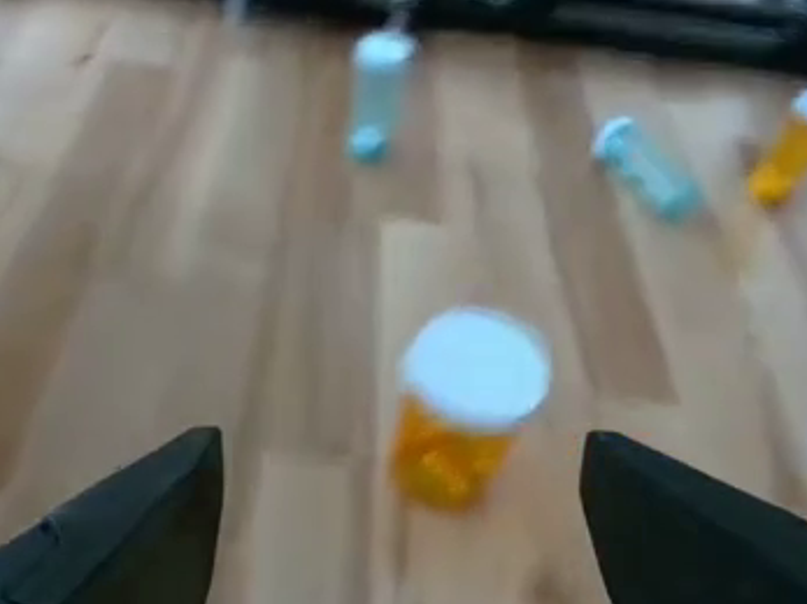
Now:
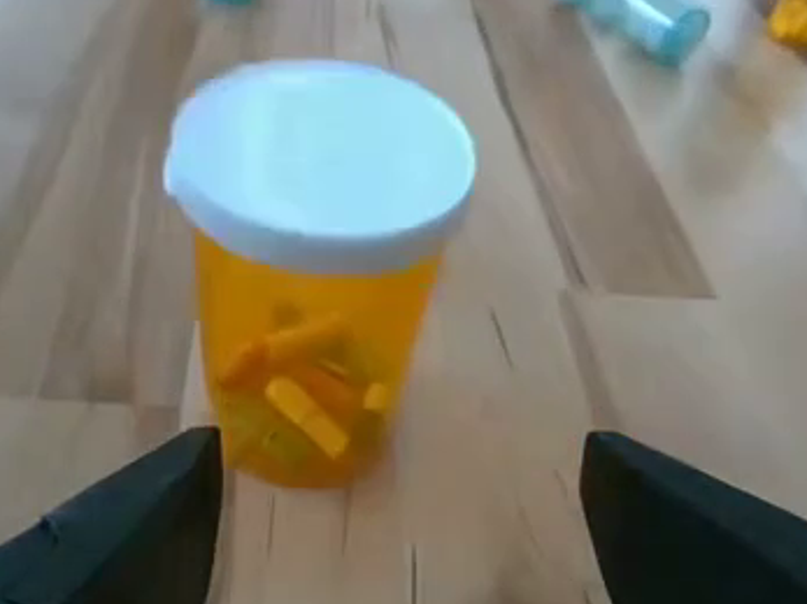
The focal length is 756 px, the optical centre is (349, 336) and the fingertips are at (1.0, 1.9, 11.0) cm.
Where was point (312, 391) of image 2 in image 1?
[449, 458]
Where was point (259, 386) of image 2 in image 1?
[421, 454]
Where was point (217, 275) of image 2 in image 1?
[414, 410]
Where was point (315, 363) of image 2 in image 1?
[453, 446]
